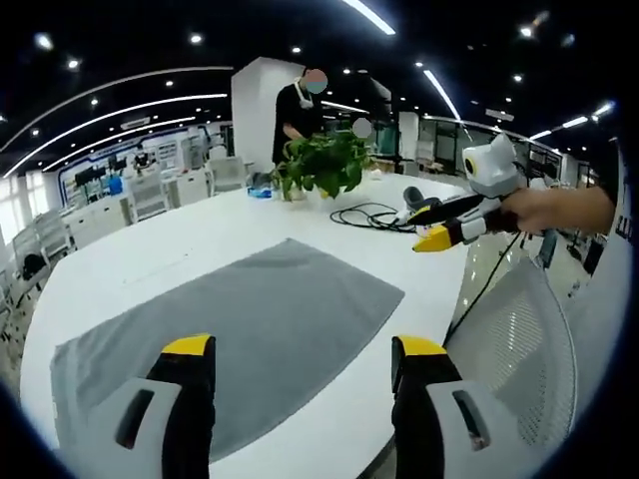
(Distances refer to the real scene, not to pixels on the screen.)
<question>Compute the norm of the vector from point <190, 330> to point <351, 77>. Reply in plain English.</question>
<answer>The vector from point <190, 330> to point <351, 77> has a length of 478 cm.</answer>
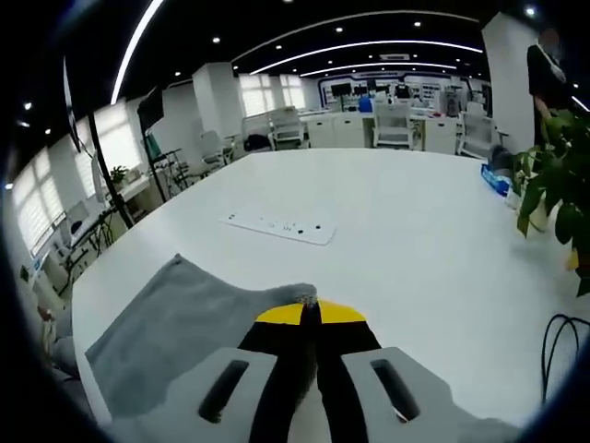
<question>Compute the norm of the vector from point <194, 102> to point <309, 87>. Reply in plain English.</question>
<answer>The vector from point <194, 102> to point <309, 87> has a length of 399 cm.</answer>
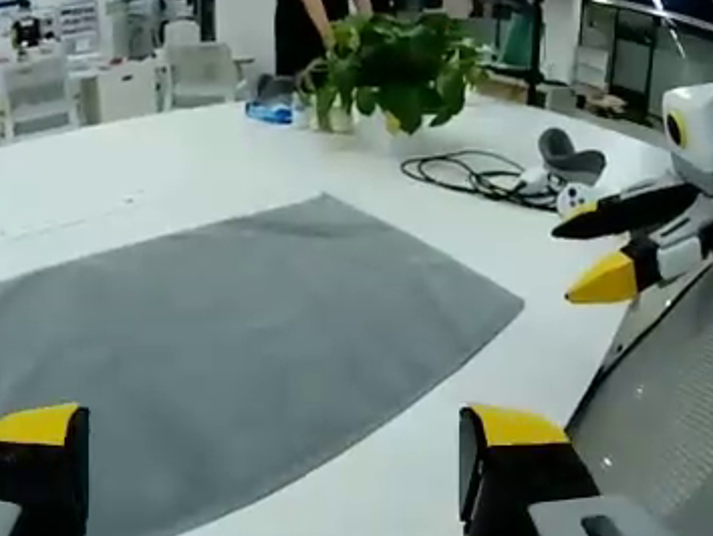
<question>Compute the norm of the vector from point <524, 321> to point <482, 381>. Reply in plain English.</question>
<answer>The vector from point <524, 321> to point <482, 381> has a length of 11 cm.</answer>
